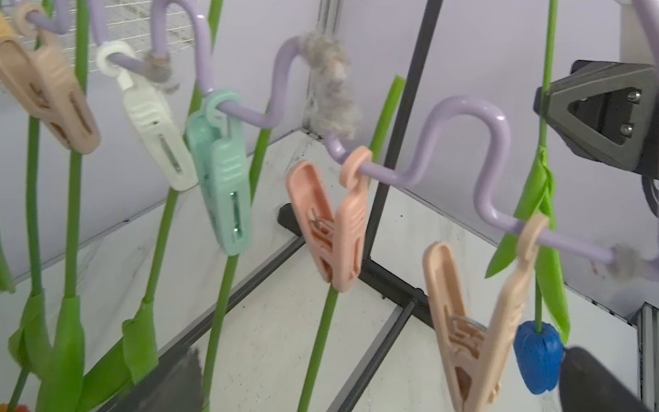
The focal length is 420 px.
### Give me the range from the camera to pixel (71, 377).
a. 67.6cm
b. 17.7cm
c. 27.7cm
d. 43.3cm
c. 27.7cm

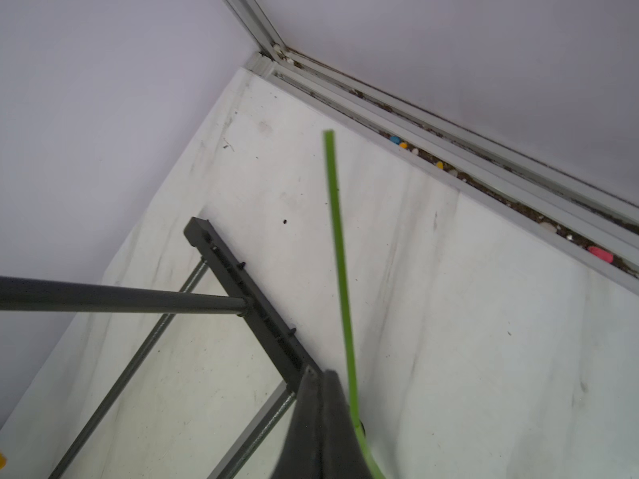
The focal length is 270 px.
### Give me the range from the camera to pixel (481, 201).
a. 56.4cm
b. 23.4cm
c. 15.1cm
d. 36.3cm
b. 23.4cm

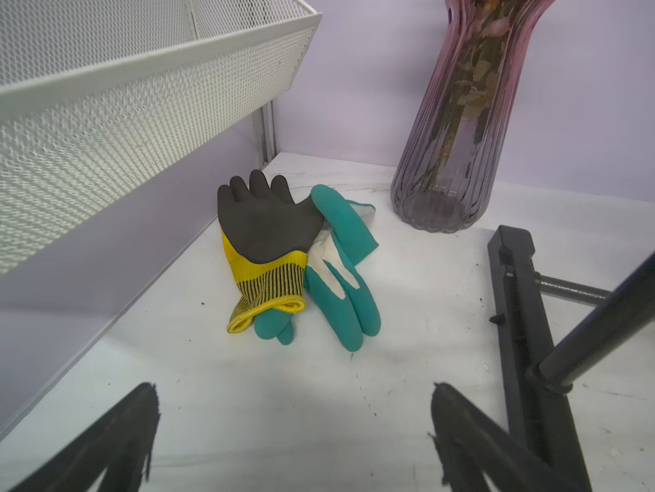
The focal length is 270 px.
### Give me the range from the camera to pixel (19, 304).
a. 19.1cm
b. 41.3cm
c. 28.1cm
a. 19.1cm

